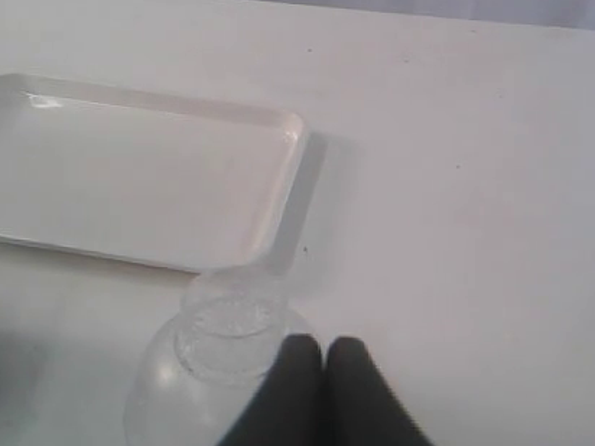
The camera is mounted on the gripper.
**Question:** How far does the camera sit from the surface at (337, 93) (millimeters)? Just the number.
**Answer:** 571

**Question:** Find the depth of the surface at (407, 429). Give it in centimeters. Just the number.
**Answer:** 8.7

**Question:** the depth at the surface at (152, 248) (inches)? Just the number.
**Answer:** 15.9

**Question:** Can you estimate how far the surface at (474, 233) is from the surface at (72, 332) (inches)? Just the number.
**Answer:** 9.2

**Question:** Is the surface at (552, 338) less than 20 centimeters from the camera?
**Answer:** No.

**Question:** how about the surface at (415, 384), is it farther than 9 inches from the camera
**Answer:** Yes.

